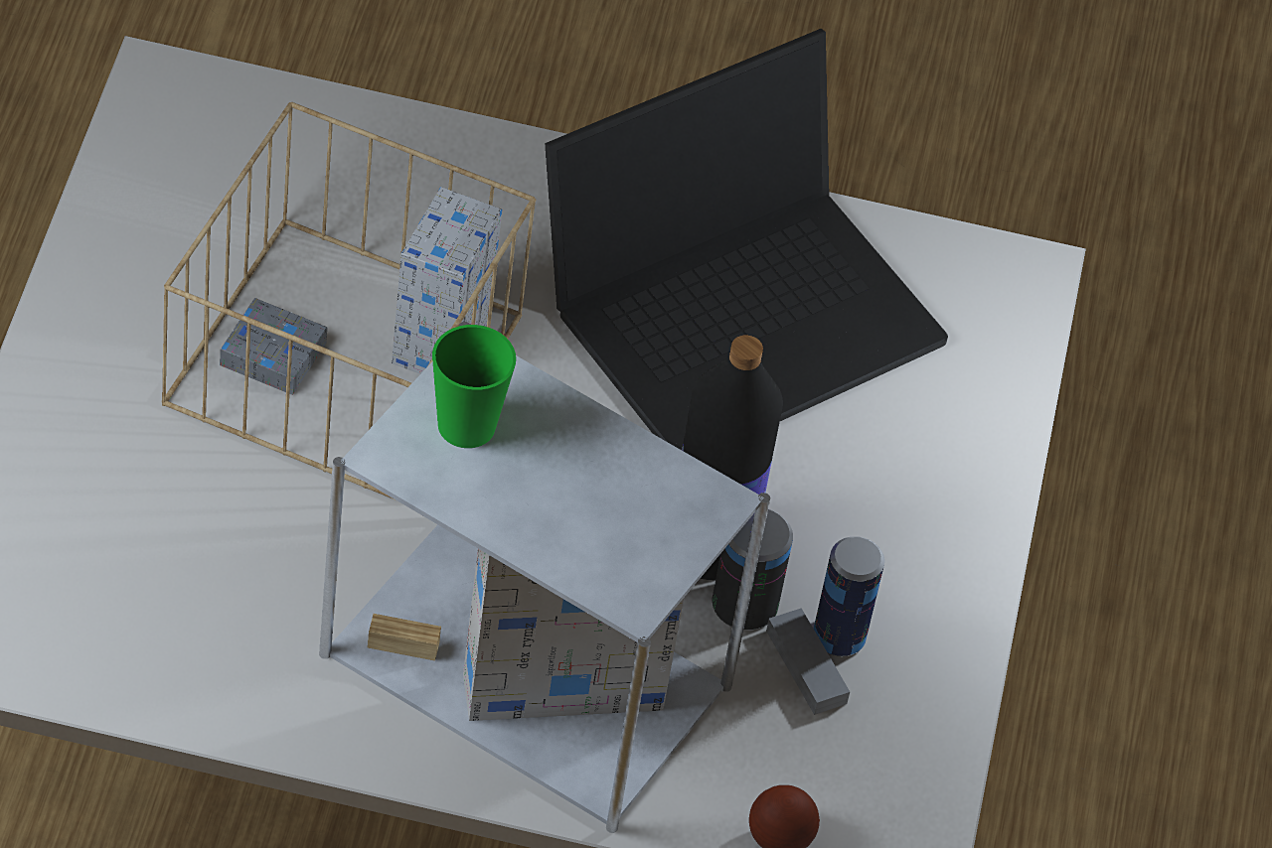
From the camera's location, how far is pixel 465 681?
161.52 inches

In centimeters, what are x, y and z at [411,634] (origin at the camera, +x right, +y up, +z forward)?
(-21.6, -20.3, 411.1)

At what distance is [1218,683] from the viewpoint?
17.515 feet

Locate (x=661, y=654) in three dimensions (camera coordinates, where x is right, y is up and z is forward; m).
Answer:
(0.024, -0.219, 4.043)

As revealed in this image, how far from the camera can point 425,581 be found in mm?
4187

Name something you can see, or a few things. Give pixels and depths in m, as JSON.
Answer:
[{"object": "box", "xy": [443, 274], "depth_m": 4.225}, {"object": "block", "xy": [808, 661], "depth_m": 4.155}]

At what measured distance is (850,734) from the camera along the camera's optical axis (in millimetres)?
4132

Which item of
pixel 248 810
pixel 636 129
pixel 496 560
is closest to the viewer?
pixel 496 560

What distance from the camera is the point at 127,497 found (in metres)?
4.222

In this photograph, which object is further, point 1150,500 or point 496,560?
point 1150,500

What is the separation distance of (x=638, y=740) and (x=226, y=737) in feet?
1.293

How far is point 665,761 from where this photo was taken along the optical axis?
13.414 ft

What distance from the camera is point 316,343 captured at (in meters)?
4.334

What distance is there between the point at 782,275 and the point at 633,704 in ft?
2.450

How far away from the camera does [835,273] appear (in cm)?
448.1

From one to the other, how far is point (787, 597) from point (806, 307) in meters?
0.369

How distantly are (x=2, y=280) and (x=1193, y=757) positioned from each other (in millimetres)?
1651
